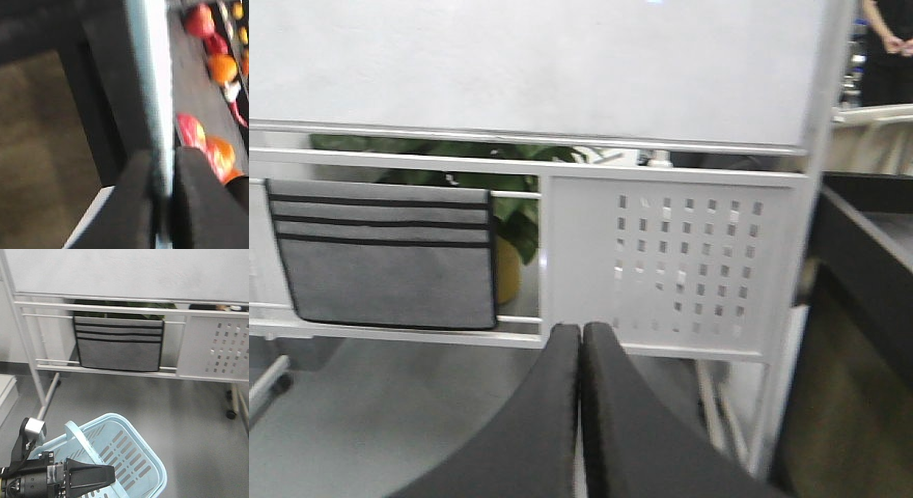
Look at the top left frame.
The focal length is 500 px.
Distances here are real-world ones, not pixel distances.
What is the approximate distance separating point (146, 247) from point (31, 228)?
995 mm

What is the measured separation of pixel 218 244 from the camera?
79 millimetres

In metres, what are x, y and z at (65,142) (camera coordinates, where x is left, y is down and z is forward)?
(0.110, 0.033, 0.972)

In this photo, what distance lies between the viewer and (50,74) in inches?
37.22

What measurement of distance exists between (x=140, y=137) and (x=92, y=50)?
171mm

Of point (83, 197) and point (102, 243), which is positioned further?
point (83, 197)

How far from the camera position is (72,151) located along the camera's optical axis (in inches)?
38.28

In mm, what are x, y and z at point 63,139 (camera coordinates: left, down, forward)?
(113, 27, 972)

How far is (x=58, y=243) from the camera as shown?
1026mm

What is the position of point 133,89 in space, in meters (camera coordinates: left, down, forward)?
(-0.014, -0.058, 0.848)

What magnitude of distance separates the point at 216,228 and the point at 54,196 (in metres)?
0.943

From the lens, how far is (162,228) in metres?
0.121

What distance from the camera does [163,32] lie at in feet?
0.299

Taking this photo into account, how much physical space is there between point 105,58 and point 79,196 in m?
0.282

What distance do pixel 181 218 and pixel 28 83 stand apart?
89.1 centimetres

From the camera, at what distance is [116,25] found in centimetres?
83.6

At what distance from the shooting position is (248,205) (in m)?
0.538

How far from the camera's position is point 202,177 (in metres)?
0.101

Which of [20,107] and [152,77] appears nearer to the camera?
[152,77]

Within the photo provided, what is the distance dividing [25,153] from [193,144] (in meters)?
0.322
